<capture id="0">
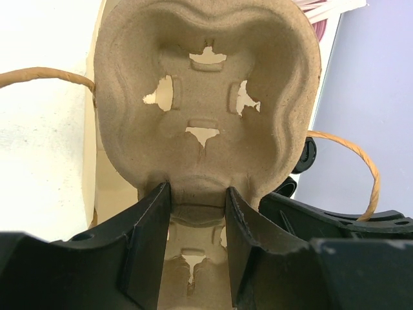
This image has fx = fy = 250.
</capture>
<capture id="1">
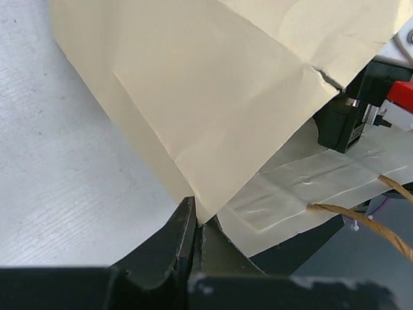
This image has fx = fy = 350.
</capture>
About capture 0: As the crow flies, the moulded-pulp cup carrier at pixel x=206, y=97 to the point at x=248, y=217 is 85mm.
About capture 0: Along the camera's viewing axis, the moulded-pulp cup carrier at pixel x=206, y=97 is 152mm out.
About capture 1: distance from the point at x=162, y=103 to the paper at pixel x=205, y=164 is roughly 35mm
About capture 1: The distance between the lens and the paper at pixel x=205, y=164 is 130mm.
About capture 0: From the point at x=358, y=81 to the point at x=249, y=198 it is 670mm.
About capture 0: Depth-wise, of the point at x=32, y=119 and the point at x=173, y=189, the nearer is the point at x=173, y=189.
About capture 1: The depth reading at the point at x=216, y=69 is 119mm.
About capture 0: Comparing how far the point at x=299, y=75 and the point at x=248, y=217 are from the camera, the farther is the point at x=299, y=75.
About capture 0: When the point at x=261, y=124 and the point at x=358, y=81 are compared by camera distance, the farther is the point at x=358, y=81.
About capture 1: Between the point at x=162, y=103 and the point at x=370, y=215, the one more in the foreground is the point at x=162, y=103.
